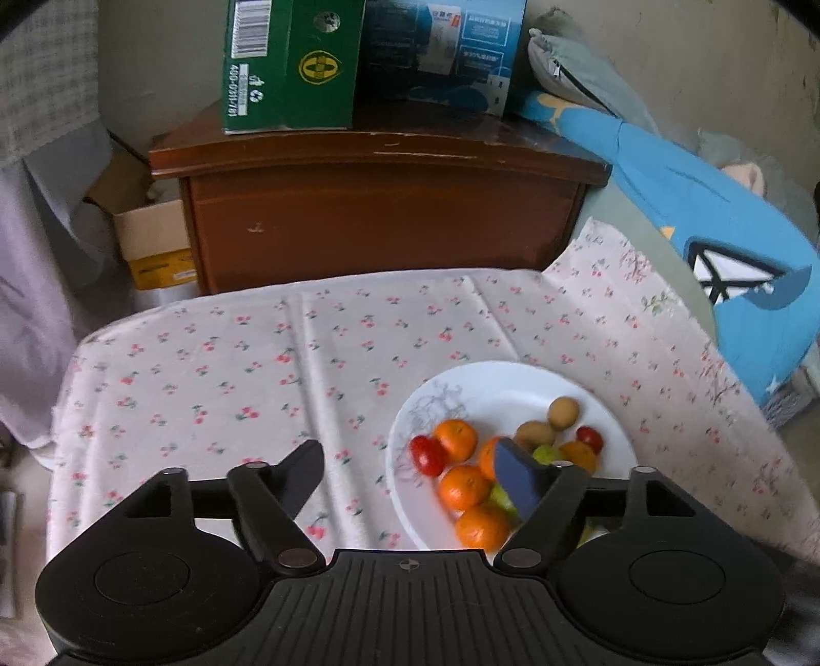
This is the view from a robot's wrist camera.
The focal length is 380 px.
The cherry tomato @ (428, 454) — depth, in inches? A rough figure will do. The cherry tomato @ (428, 454) sits about 10 inches away.
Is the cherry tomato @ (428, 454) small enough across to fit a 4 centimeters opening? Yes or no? Yes.
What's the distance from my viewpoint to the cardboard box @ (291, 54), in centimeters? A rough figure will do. Its depth is about 22 centimeters.
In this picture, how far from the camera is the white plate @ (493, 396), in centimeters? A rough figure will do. Somewhere near 31 centimeters.
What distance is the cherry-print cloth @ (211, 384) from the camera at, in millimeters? I'd say 287 millimeters.
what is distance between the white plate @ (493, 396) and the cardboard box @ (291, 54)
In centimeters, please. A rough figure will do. That's roughly 33 centimeters.
